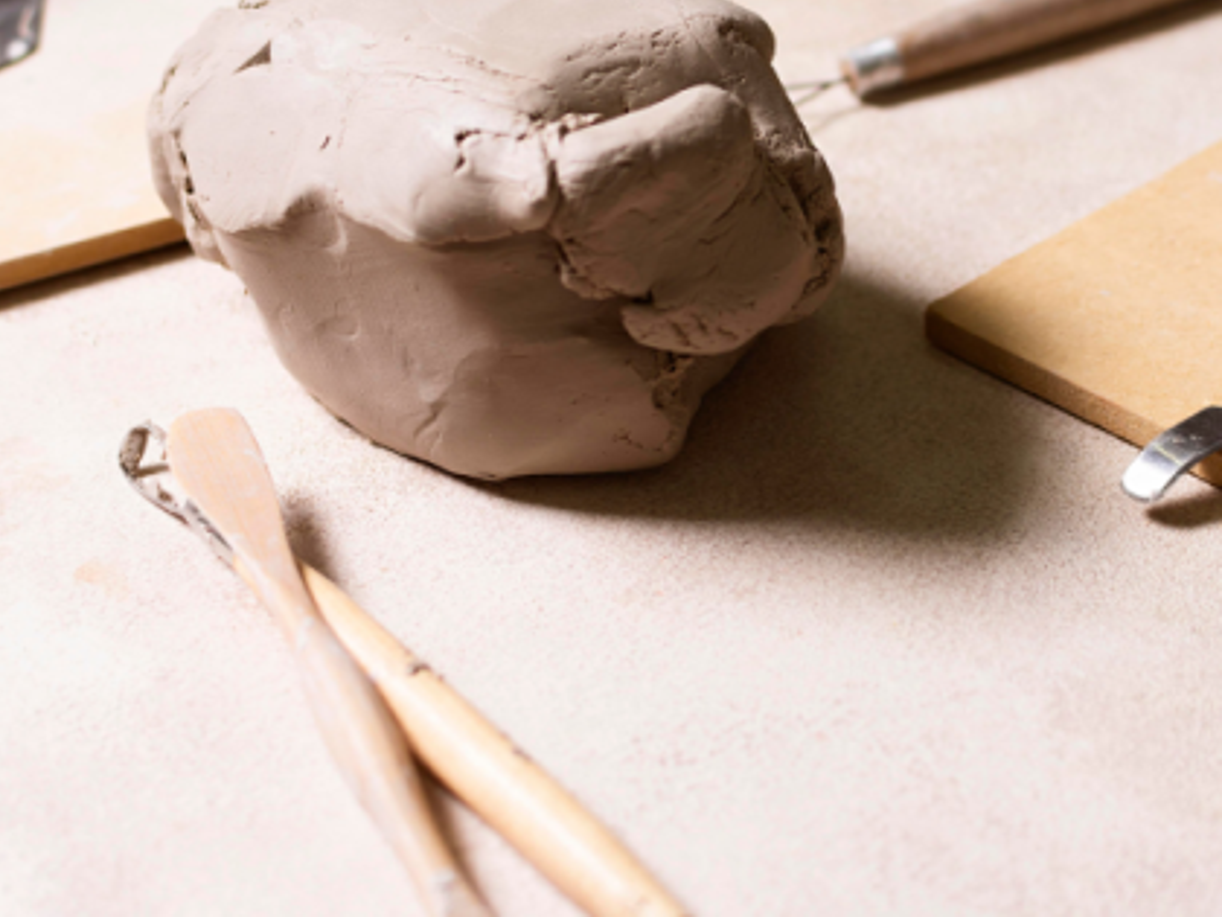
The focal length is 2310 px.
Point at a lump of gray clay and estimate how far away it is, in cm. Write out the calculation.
Location: (501, 193)
Opposite edges: (152, 112), (833, 275)
Size in the image = √((833 - 152)² + (275 - 112)²) = 700 px
Real size ≈ 12.4 cm
Distance from the camera = focal length · real size / size in the image = 2310 · 12.4 / 700 = 40.9 cm
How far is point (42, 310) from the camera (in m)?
0.48
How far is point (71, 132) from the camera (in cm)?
52.4
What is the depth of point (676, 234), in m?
0.40
